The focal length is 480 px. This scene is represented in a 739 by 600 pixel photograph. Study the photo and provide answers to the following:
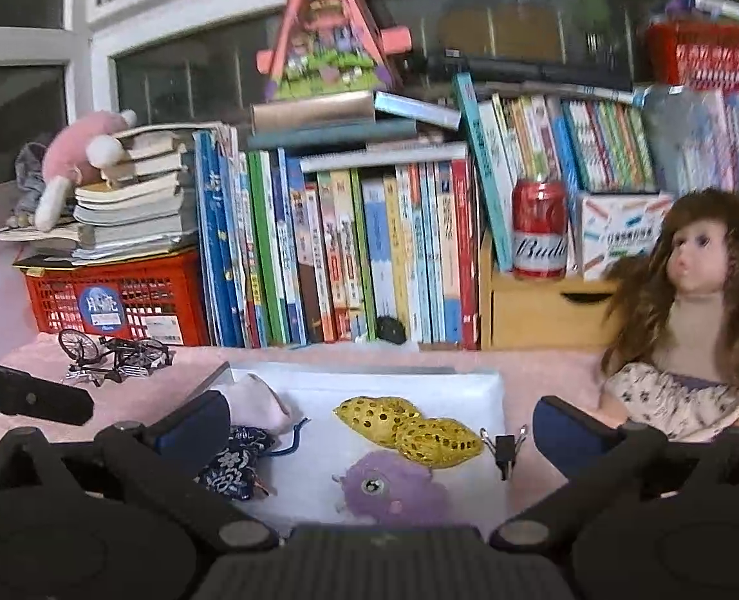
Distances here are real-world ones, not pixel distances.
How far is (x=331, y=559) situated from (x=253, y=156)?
58.4cm

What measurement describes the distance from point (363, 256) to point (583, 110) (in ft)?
1.105

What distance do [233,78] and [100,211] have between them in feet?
1.347

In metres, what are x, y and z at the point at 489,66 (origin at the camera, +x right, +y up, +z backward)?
(0.146, 0.287, -0.529)

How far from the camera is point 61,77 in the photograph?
2.455 ft

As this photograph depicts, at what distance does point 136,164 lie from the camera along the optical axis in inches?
23.90

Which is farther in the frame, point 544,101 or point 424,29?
point 424,29

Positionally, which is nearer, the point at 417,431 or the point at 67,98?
the point at 417,431

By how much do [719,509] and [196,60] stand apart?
102.8cm

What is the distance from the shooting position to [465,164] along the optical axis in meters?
0.516

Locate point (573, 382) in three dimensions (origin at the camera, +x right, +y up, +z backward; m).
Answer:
(0.215, -0.089, -0.473)

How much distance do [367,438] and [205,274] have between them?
0.356 meters

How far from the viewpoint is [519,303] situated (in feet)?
1.789

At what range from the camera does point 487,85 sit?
53.0cm

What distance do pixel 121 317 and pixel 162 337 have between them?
8.3cm

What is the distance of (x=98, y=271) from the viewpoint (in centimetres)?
64.1

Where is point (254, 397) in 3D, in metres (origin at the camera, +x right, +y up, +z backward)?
(-0.104, -0.088, -0.422)

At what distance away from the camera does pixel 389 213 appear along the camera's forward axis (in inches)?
23.35

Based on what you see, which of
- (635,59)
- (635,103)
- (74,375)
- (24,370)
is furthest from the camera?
(635,59)

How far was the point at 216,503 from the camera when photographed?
0.215ft

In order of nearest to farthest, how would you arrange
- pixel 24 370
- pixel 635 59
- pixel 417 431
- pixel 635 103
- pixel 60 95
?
pixel 417 431, pixel 635 103, pixel 24 370, pixel 635 59, pixel 60 95

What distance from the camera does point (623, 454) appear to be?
3.01 inches
